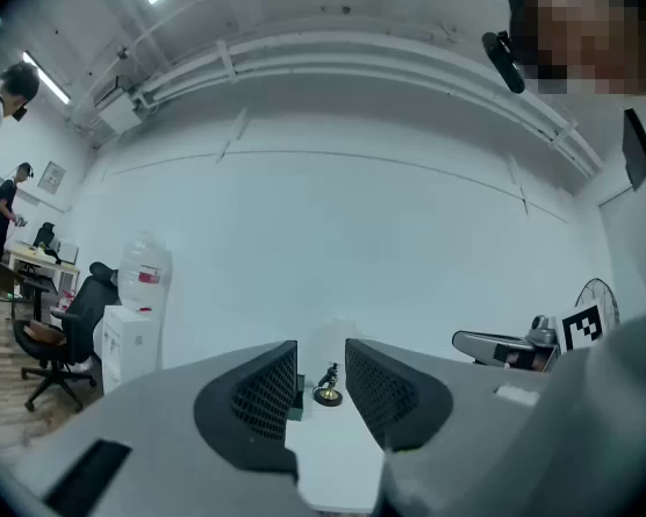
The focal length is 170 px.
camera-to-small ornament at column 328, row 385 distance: 669 millimetres
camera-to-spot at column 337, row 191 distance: 996 millimetres
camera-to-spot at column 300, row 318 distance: 840 millimetres
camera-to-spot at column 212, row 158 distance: 1177 millimetres
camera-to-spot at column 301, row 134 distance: 1194 millimetres
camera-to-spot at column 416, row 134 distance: 1118 millimetres
